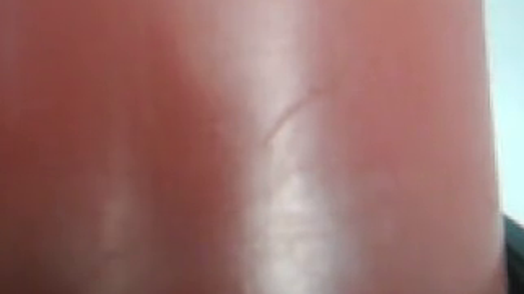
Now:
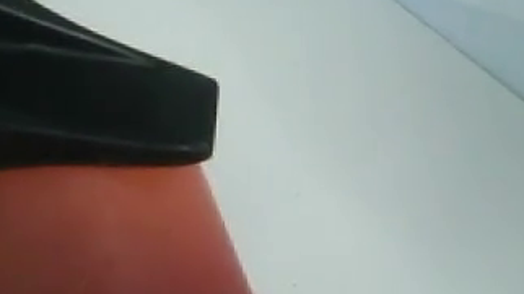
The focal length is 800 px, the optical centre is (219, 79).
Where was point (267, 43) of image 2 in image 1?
out of view
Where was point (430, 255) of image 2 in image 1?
out of view
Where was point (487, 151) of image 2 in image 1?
out of view
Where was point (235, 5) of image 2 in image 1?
out of view
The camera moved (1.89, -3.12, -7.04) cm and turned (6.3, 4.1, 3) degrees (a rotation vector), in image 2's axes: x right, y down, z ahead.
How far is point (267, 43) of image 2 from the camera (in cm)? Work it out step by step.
Match in image 1: out of view, so can't triangulate
Depth by eye: about 51.2 cm
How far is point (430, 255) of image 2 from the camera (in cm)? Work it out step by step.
Match in image 1: out of view, so can't triangulate
Depth by eye: about 40.1 cm
